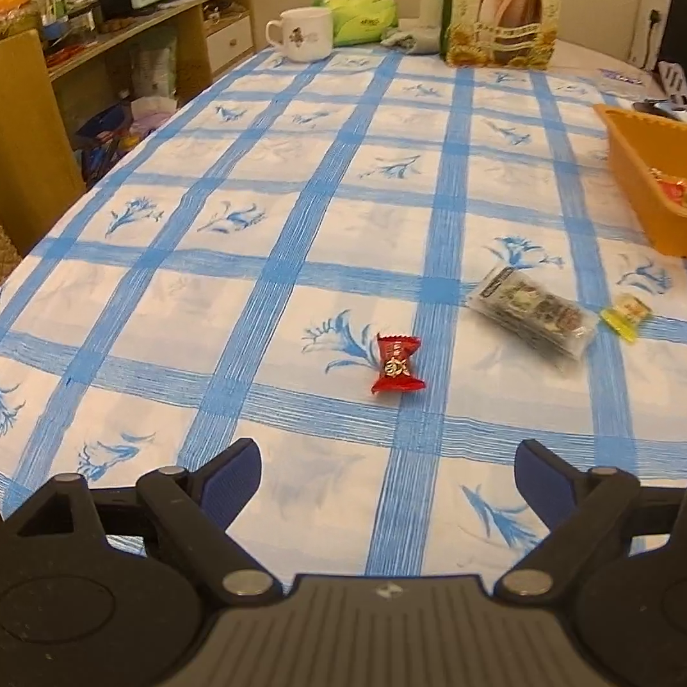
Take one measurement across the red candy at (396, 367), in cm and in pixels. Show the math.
True size ≈ 3.7 cm
Opposite edges: (395, 335), (398, 393)
Size in the image = sqrt((398 - 395)^2 + (393 - 335)^2) = 58 px
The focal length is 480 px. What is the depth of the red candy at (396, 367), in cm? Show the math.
Distance = focal length * true size / size in the image = 480 * 3.7 / 58 = 30.6 cm
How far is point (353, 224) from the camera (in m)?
0.398
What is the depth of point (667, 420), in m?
0.277
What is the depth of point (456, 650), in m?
0.047
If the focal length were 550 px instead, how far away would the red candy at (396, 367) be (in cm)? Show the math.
Distance = focal length * true size / size in the image = 550 * 3.7 / 58 = 35.1 cm
